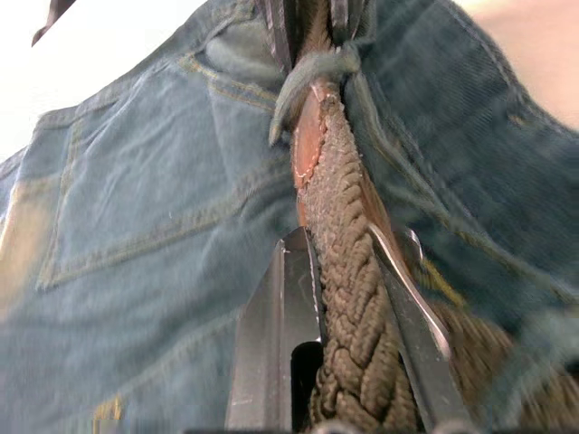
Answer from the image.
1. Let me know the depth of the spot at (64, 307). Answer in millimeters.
207 mm.
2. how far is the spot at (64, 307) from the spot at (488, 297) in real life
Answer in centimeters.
21.8 cm.
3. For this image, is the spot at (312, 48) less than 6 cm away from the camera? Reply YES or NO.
NO.
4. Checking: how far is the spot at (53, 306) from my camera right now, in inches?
8.4 in.
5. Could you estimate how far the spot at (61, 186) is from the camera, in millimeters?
264 mm.
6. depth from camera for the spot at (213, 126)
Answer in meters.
0.202 m.
